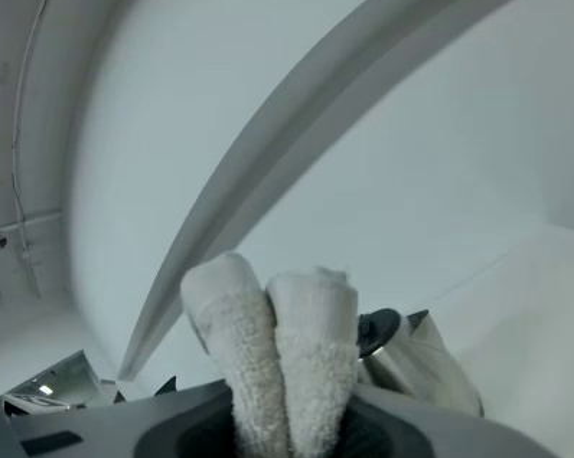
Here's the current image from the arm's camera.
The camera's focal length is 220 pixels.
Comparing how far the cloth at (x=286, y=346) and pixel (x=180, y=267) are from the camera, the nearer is the cloth at (x=286, y=346).
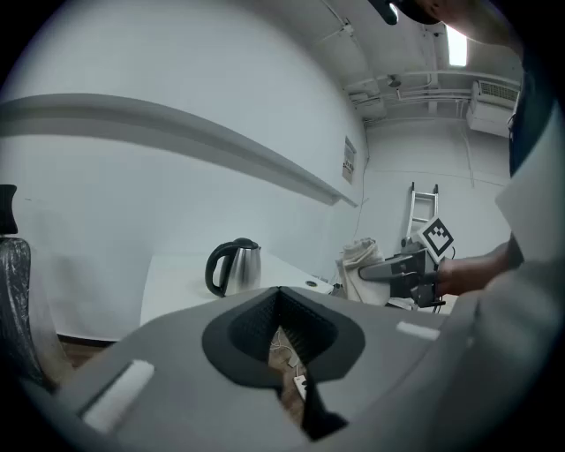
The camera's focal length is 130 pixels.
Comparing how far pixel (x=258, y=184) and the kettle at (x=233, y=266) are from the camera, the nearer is the kettle at (x=233, y=266).
